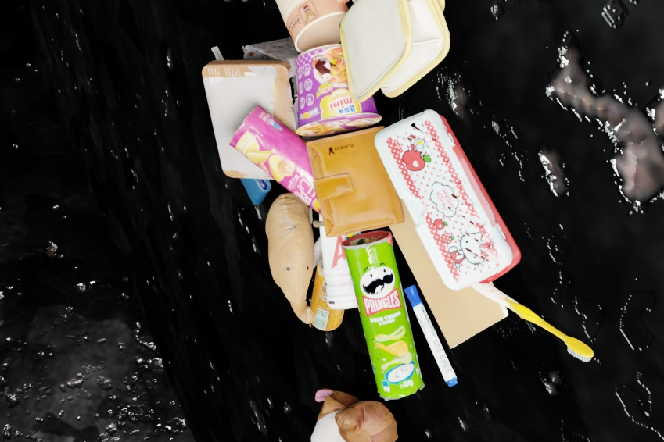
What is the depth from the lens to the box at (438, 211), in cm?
79.9
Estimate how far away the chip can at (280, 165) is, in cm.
98.7
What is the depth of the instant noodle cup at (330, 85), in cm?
92.7
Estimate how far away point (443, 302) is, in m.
0.910
